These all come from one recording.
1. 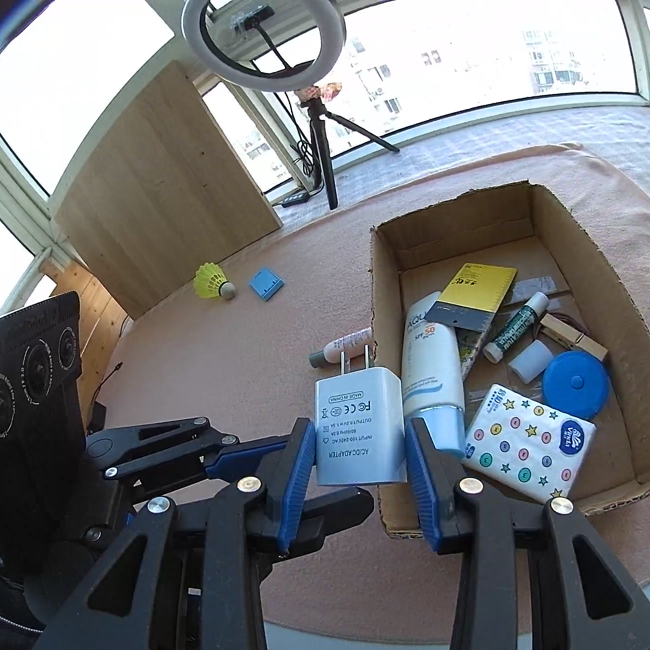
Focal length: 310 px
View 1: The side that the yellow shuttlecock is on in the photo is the left.
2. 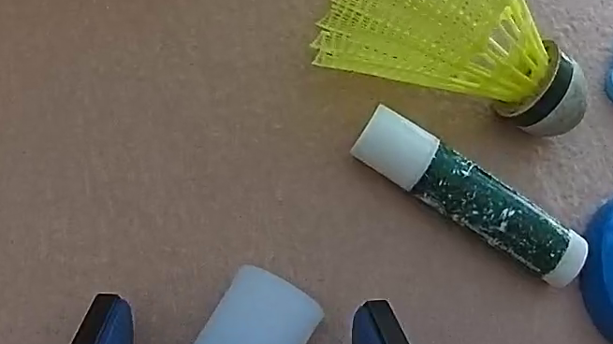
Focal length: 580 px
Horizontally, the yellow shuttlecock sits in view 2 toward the right.
